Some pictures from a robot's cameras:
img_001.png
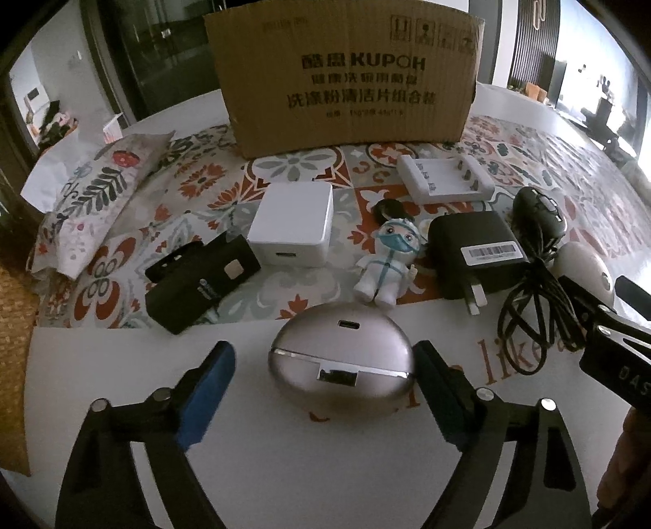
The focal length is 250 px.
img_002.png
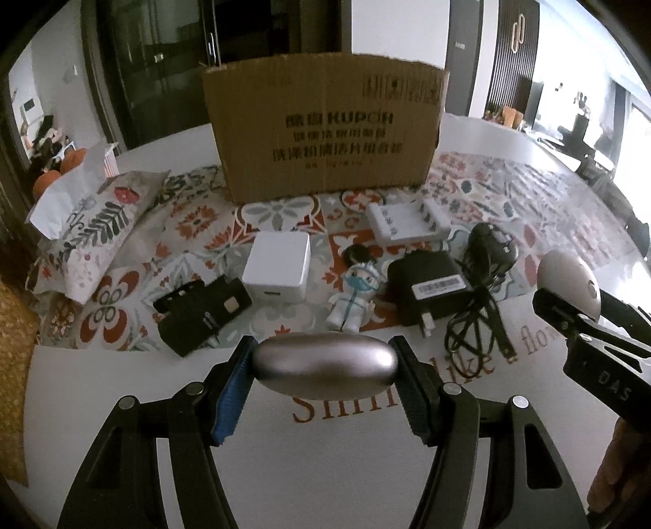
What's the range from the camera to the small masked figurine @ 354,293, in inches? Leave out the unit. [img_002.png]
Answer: 6.4
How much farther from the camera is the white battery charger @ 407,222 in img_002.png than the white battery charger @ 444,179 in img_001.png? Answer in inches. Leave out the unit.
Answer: 2.0
